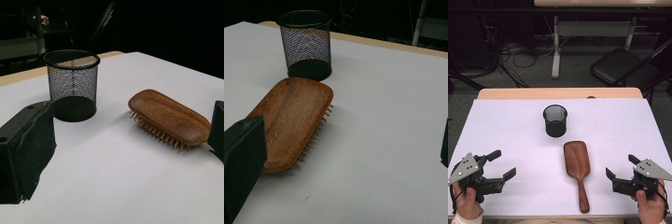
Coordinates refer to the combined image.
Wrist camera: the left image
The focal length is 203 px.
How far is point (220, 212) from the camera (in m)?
0.229
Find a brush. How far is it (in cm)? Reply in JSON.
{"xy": [169, 116], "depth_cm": 30.5}
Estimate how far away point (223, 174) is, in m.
0.278
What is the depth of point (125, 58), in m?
0.663
